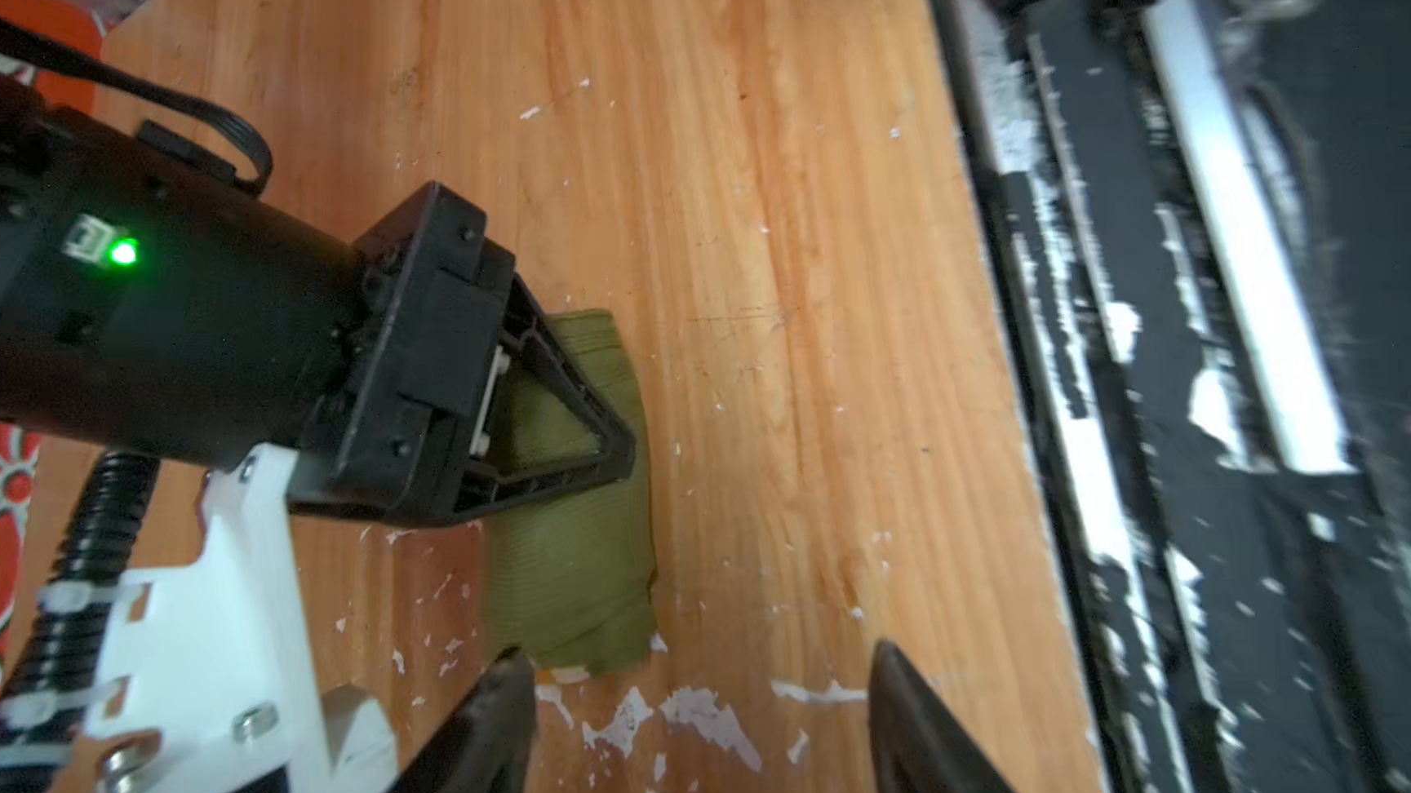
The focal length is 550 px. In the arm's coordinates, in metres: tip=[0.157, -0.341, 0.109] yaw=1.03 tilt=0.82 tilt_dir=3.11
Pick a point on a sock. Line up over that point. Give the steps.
Sock: pixel (574, 559)
Spot straight below the gripper: (825, 591)
Gap right in the picture ~ -0.068 m
Gap up in the picture ~ 0.010 m
Picture right, in the arm's axes = (cos(yaw), sin(yaw)) = (cos(1.03), sin(1.03)) = (0.515, 0.857)
Picture up, in the arm's axes = (-sin(yaw), cos(yaw)) = (-0.857, 0.515)
Move = gap right * picture right + gap up * picture up = -0.068 * (0.515, 0.857) + 0.010 * (-0.857, 0.515) = (-0.044, -0.053) m
Goal = tip + move = (0.157, -0.341) + (-0.044, -0.053) = (0.113, -0.394) m
Length of the move = sqrt((-0.044)**2 + (-0.053)**2) = 0.069 m
Lined up already (within 0.02 m)? 0.069 >= 0.02, so no
